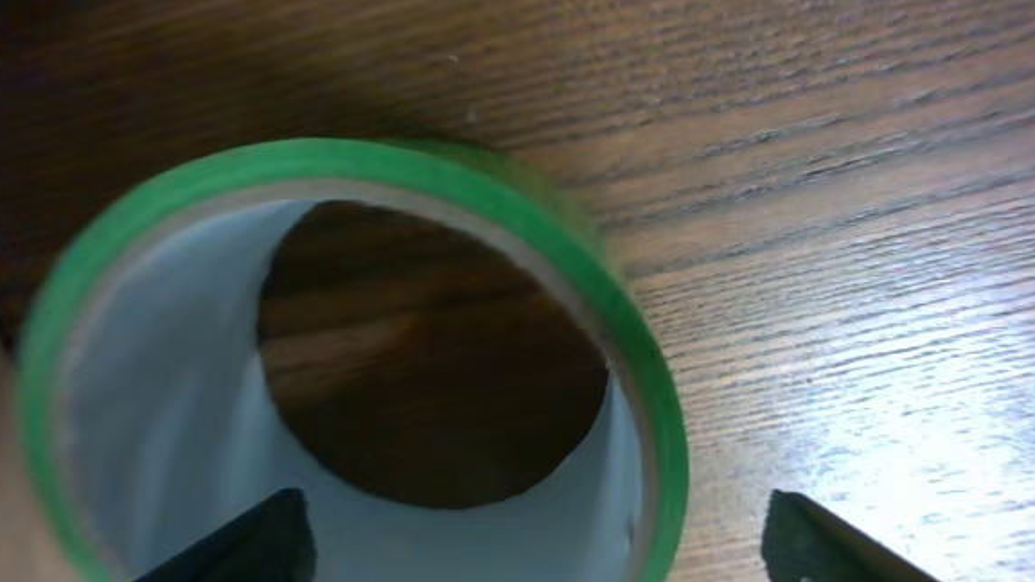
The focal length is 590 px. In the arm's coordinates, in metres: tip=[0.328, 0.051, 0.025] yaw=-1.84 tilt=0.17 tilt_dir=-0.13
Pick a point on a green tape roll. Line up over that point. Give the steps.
Green tape roll: pixel (437, 180)
Spot straight below the gripper: (547, 419)
Offset right in the picture ≈ -0.013 m
Offset up in the picture ≈ 0.055 m
Picture right, in the arm's axes = (cos(yaw), sin(yaw)) = (cos(-1.84), sin(-1.84)) = (-0.266, -0.964)
Picture up, in the arm's axes = (-sin(yaw), cos(yaw)) = (0.964, -0.266)
Move = offset right × picture right + offset up × picture up = -0.013 × (-0.266, -0.964) + 0.055 × (0.964, -0.266) = (0.056, -0.002) m
New position = tip + move = (0.328, 0.051) + (0.056, -0.002) = (0.384, 0.049) m
Length of the move = √(0.056² + (-0.002)²) = 0.056 m
Already lined up (within 0.02 m)? 0.056 ≥ 0.02, so no
